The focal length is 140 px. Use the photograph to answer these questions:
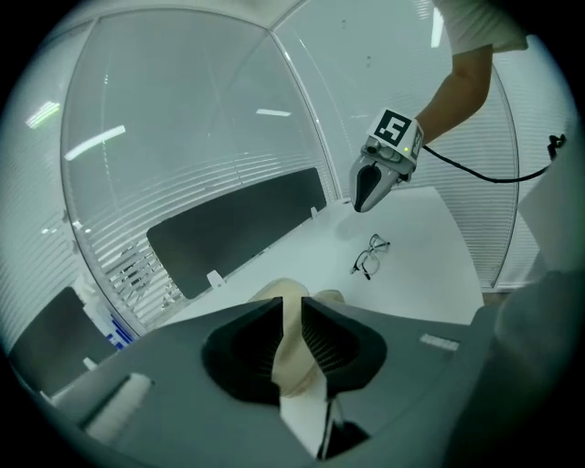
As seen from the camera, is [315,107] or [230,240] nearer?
[230,240]

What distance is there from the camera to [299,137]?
72.8cm

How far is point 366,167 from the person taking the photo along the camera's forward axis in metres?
0.242

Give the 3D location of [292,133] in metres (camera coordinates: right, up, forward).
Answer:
(-0.006, 0.554, 0.685)

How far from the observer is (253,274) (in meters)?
0.408

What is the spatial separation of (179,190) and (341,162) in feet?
3.021

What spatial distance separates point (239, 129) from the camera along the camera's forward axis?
0.482 m

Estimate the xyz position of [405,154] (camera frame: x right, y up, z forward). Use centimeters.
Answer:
(18.0, 12.3, 16.7)

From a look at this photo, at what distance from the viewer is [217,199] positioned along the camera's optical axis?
16.11 inches

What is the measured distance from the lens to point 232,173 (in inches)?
18.90

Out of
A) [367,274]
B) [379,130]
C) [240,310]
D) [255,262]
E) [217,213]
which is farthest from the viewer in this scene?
[255,262]

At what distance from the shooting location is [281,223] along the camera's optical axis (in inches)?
23.28

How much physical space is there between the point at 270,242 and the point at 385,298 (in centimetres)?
44.3

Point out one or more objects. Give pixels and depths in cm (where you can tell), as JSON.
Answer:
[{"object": "case", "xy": [285, 290]}, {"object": "dark panel", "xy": [238, 224], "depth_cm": 45.9}]

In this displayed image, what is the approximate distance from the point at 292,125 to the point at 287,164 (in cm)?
27.9

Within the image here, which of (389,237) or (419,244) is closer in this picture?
(419,244)

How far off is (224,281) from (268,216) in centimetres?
29.4

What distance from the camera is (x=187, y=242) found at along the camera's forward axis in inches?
13.57
